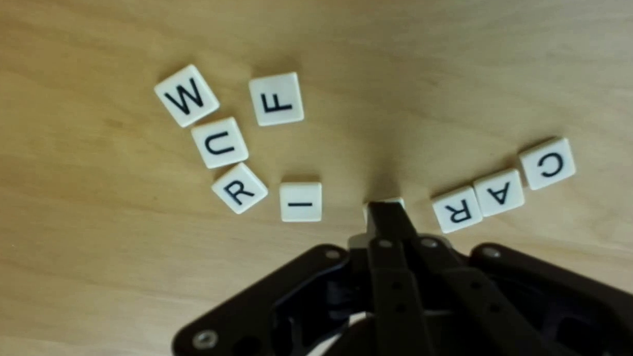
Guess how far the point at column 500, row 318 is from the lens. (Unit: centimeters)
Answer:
8.4 cm.
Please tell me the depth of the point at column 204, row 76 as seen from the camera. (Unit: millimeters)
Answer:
149 mm.
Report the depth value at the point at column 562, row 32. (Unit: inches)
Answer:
5.5 in.
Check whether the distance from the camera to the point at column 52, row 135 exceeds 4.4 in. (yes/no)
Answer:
Yes.
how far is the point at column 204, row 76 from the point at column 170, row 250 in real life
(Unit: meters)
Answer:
0.090 m.
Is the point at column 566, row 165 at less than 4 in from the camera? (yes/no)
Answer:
No.
